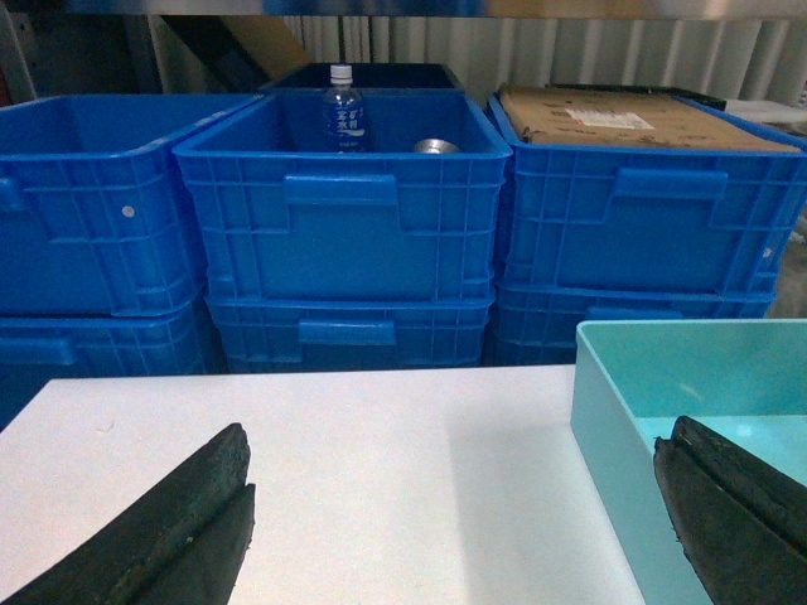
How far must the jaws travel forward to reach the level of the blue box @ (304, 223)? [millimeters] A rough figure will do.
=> 397 millimeters
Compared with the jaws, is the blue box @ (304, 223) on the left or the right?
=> left
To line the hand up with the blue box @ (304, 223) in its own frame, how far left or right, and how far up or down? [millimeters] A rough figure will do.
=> 114 millimeters left; 104 millimeters down
